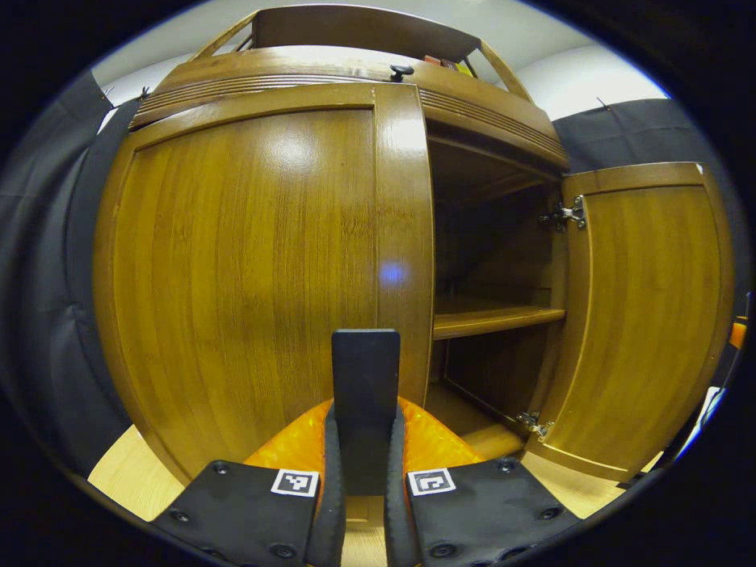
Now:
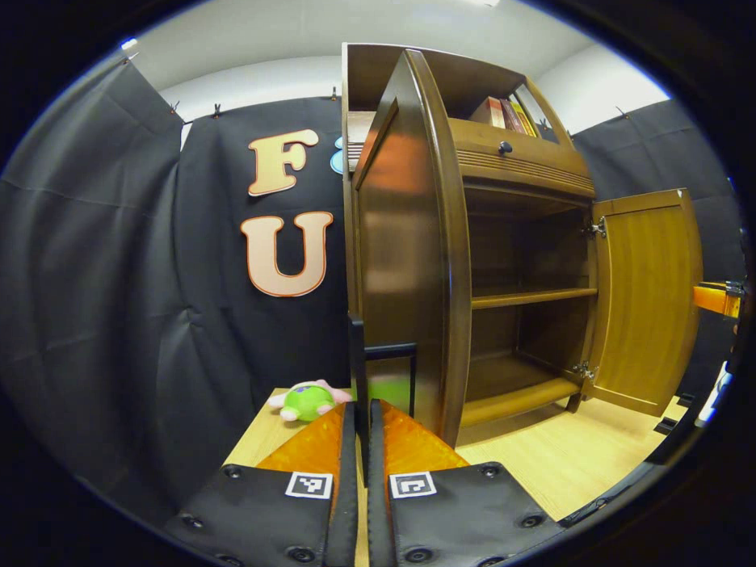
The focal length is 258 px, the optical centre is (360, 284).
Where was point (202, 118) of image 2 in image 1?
[129, 102]
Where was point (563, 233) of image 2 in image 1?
[516, 224]
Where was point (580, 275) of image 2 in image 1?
[538, 286]
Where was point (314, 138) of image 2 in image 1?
hidden
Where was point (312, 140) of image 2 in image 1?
hidden
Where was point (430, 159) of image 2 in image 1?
moved
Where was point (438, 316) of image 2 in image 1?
moved
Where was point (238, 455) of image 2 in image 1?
[98, 471]
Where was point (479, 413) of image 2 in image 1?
hidden
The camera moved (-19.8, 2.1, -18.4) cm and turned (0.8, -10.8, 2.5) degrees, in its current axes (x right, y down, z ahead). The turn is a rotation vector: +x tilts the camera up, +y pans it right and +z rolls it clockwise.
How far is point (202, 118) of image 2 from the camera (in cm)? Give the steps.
Match in image 1: (129, 102)
Lens distortion: too large to triangulate
Depth by eye ≈ 80.3 cm
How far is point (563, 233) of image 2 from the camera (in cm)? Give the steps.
Match in image 1: (516, 224)
Lens distortion: too large to triangulate
Depth by eye ≈ 51.4 cm
